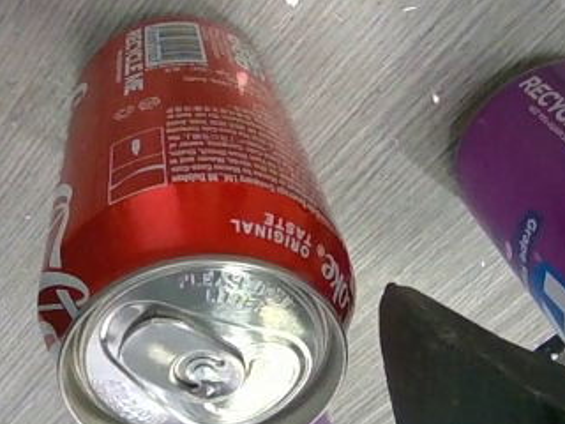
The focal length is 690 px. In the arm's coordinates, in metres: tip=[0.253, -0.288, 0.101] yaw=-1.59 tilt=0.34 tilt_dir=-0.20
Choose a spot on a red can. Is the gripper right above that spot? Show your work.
Red can: pixel (195, 228)
Where the gripper would land: (183, 292)
Gap right in the image ≈ 0.000 m
Gap up in the image ≈ 0.029 m
Image right, in the arm's axes = (cos(yaw), sin(yaw)) = (cos(-1.59), sin(-1.59)) = (-0.019, -1.000)
Image up, in the arm's axes = (-sin(yaw), cos(yaw)) = (1.000, -0.019)
Move = gap right × image right + gap up × image up = 0.000 × (-0.019, -1.000) + 0.029 × (1.000, -0.019) = (0.029, -0.001) m
Target = tip + move = (0.253, -0.288) + (0.029, -0.001) = (0.282, -0.289) m
Length of the move = √(0.029² + (-0.001)²) = 0.029 m
Lined up (within 0.02 m)? 0.029 ≥ 0.02, so no
